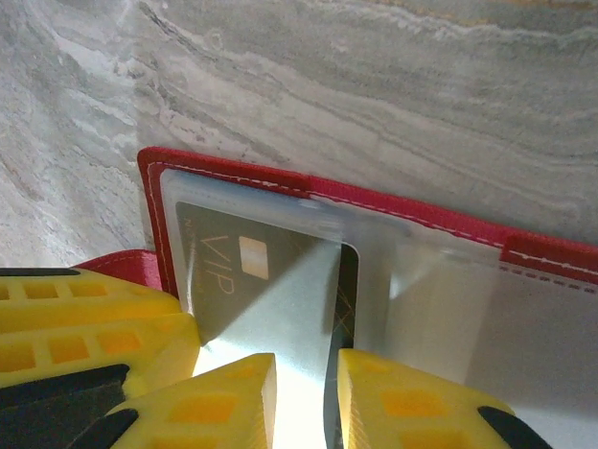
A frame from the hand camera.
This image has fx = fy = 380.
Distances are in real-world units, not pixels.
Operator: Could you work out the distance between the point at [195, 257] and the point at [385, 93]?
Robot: 0.070 m.
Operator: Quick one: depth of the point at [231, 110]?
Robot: 0.094 m.
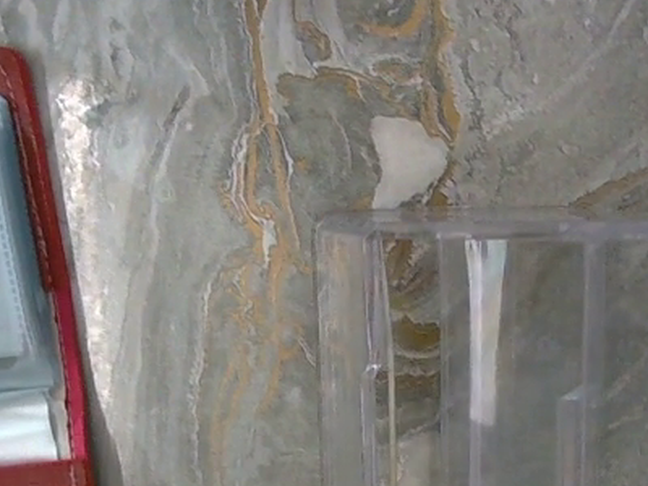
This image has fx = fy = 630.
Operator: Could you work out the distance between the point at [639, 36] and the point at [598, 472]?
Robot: 0.101 m.
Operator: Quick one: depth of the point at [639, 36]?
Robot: 0.136 m.
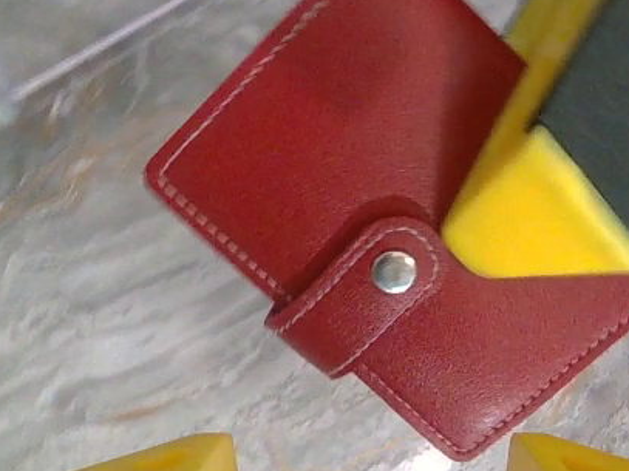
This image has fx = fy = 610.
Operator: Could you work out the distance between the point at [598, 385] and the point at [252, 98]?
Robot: 0.215 m.
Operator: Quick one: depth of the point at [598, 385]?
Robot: 0.259 m.
